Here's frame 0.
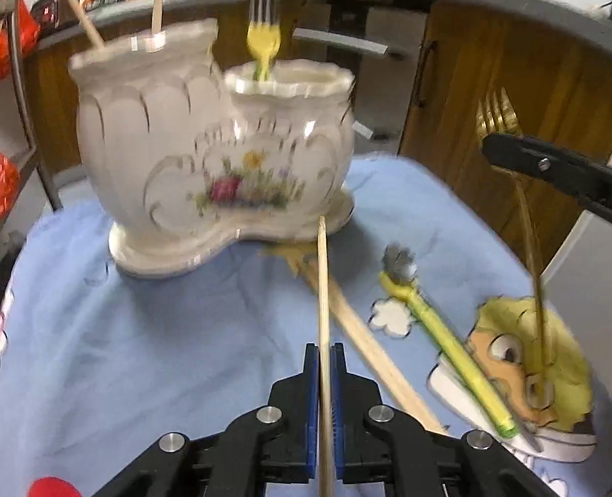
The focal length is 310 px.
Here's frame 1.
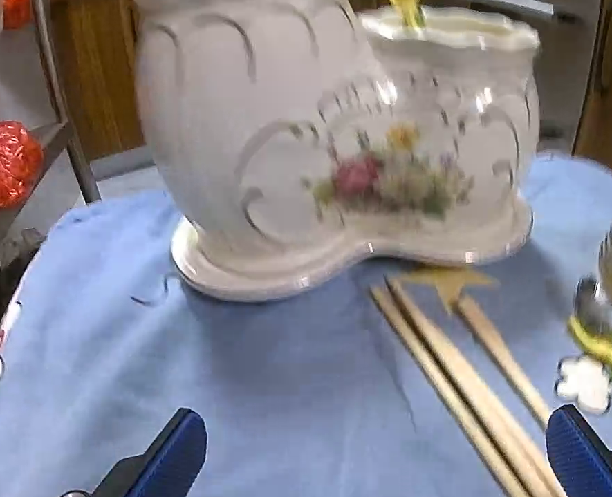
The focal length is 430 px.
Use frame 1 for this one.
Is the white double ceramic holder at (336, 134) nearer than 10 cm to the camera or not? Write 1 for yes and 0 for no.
0
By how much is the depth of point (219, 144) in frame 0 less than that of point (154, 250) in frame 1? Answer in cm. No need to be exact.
8
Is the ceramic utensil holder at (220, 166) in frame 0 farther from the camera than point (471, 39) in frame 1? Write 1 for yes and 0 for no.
1
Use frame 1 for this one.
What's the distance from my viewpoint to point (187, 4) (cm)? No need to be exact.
12
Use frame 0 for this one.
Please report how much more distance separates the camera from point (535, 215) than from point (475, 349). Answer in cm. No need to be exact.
22
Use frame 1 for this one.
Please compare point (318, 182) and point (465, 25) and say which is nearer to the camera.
point (318, 182)
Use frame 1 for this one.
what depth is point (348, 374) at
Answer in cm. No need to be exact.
16
